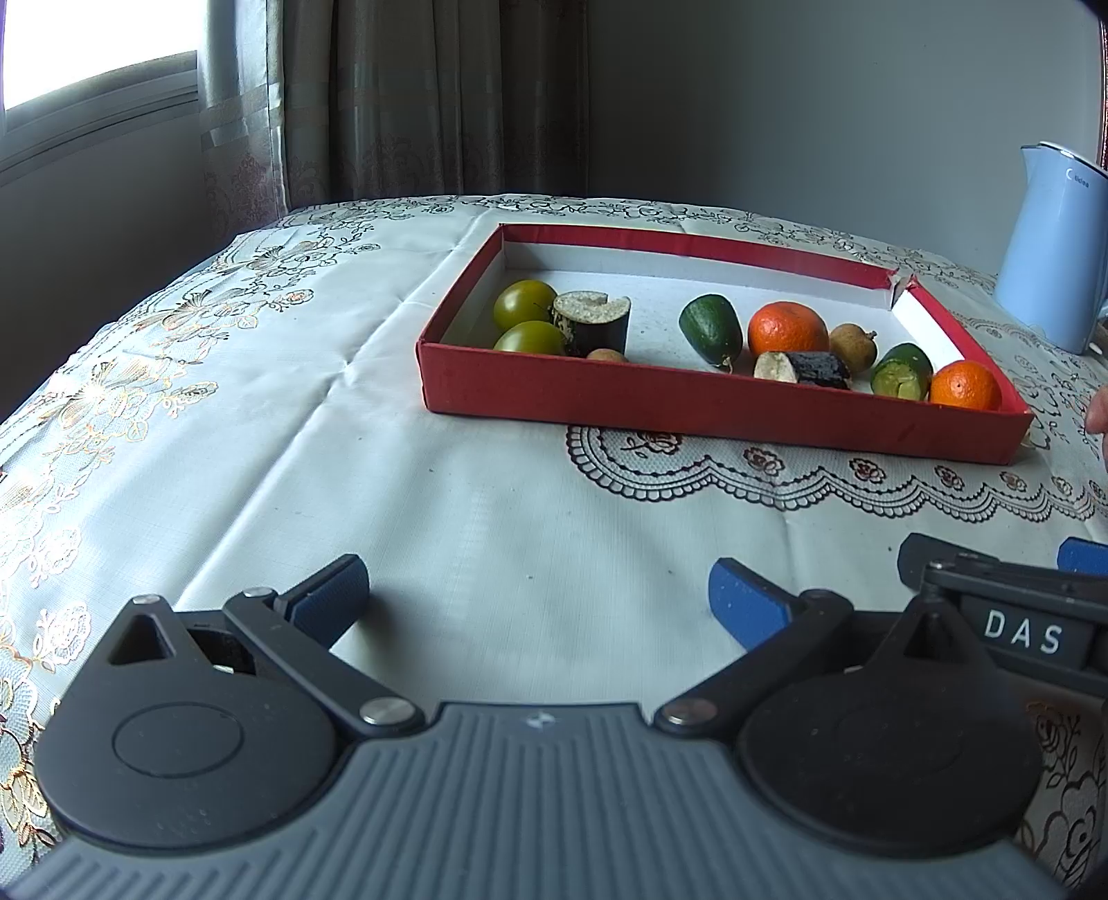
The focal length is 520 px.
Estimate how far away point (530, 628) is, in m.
0.138
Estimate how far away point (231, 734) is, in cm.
5.0
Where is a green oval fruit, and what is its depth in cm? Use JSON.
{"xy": [710, 323], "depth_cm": 24.2}
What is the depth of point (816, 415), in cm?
18.9
